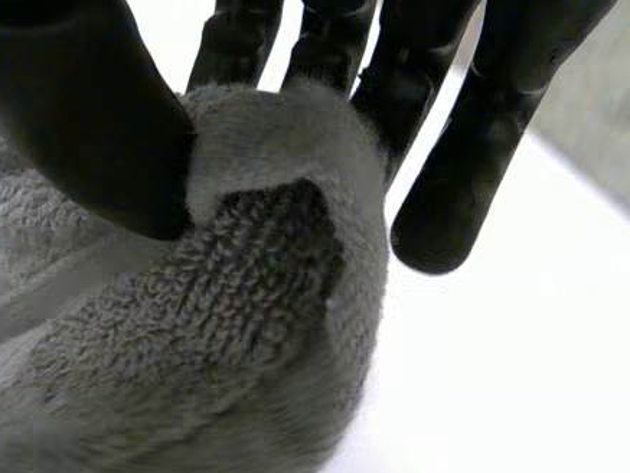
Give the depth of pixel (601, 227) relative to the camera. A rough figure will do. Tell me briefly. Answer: Maybe 55 centimetres.
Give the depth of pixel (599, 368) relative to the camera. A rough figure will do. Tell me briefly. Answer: Approximately 45 centimetres.
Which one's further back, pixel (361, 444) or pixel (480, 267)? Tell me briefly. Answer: Pixel (480, 267) is deeper.
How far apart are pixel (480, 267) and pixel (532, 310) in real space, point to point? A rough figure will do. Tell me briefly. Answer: I get 5 centimetres.
